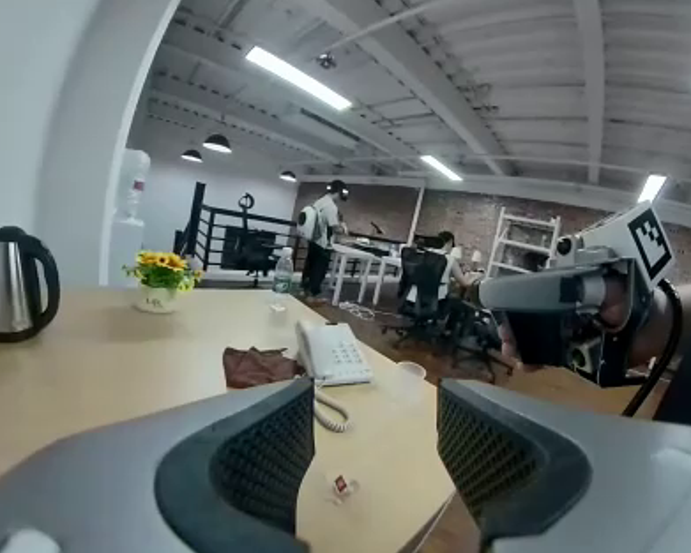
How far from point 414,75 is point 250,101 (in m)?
3.33

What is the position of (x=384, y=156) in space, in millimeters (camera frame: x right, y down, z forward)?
(741, -2363, 4880)

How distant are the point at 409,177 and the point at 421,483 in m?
5.40

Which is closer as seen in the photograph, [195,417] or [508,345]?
[195,417]

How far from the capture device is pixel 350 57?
243.8cm

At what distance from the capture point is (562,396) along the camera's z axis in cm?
204.0

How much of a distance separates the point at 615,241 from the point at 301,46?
344.4 centimetres

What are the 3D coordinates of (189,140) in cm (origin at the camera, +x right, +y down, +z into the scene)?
(-323.5, -271.3, 470.8)

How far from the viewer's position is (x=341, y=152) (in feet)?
17.05

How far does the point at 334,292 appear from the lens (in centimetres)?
377.2

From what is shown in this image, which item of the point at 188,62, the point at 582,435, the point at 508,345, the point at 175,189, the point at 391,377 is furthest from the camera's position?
the point at 175,189

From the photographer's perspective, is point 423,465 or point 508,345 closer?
point 508,345

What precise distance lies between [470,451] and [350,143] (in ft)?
17.75

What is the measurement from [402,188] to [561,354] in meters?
5.40

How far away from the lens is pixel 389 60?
6.312 ft

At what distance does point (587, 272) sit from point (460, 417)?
175 mm

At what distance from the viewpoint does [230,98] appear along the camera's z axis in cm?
403.9

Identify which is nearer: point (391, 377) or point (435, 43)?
point (391, 377)

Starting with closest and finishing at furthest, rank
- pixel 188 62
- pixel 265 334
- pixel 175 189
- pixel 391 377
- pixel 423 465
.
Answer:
pixel 423 465 → pixel 391 377 → pixel 265 334 → pixel 188 62 → pixel 175 189

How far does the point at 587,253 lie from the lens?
0.576 ft

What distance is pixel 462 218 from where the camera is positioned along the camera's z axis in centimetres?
468.5

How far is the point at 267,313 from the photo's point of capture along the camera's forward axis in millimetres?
917

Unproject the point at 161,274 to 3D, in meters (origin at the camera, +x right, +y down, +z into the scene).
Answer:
(-0.521, 0.002, 0.689)
